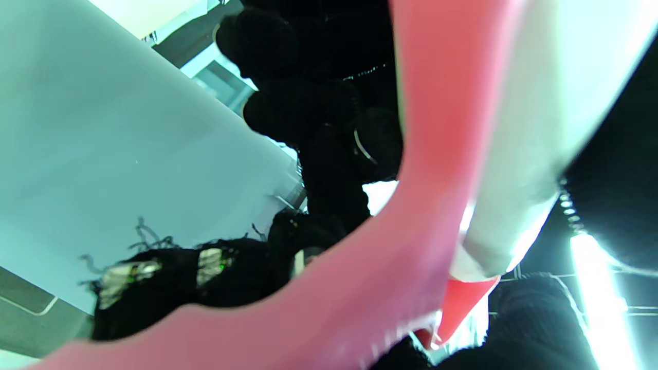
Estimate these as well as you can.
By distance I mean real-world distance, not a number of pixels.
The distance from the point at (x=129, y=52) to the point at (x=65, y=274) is fourteen centimetres.
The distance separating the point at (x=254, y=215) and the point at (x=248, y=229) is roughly one centimetre.
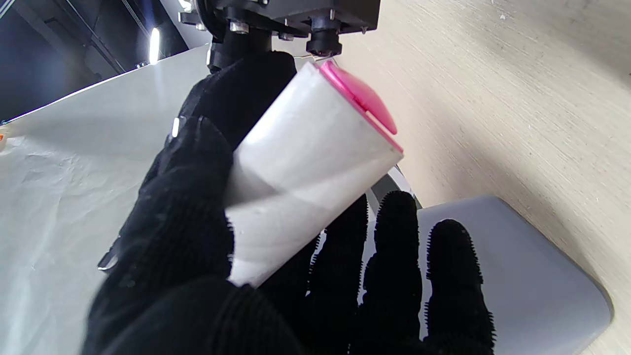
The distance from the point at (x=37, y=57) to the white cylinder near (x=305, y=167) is four hundred twenty-six centimetres.
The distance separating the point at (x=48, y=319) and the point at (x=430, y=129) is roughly seventy-eight centimetres.
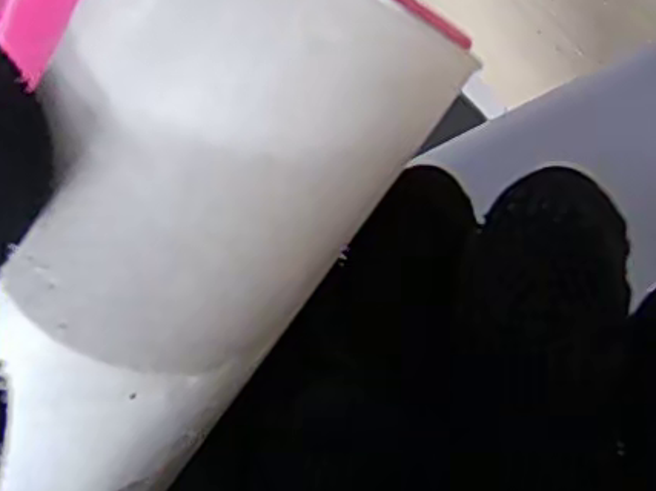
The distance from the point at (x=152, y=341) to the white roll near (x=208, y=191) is two centimetres.
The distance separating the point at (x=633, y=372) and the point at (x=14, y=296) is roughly eight centimetres.
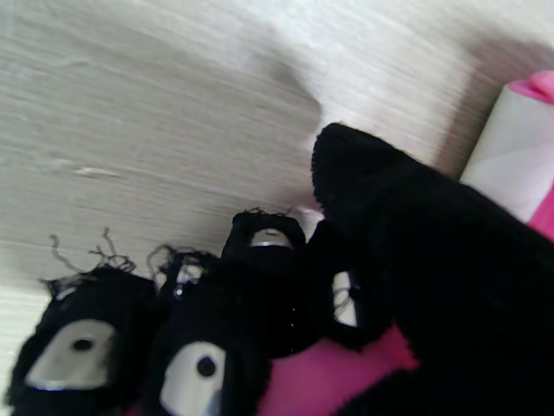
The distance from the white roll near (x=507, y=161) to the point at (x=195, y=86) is eleven centimetres.
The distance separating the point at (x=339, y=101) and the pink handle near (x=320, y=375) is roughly eight centimetres.
